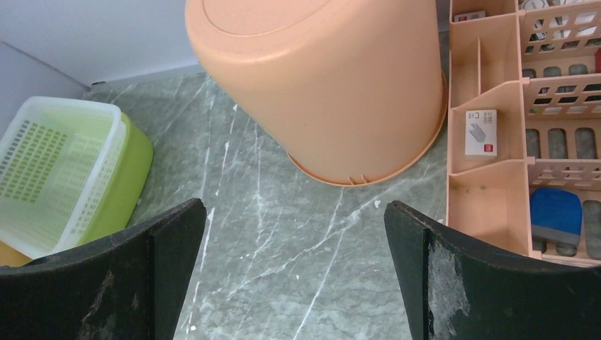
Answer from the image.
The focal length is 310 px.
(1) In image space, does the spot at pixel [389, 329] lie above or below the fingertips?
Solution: Below
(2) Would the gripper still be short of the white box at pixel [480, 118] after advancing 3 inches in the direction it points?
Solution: Yes
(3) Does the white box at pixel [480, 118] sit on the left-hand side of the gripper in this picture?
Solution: No
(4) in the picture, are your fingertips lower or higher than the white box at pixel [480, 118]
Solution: Lower
